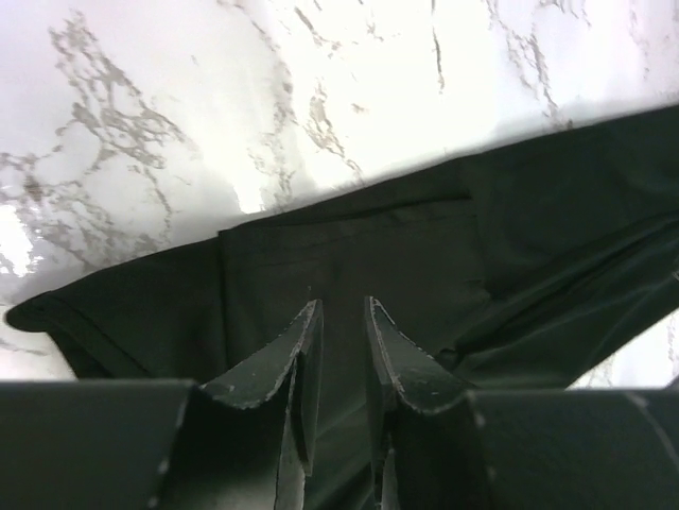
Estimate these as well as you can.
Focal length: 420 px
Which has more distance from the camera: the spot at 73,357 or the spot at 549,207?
spot at 549,207
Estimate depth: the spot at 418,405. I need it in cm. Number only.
6.1
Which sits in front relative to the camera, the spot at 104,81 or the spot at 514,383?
spot at 104,81
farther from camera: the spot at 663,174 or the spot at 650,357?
spot at 650,357
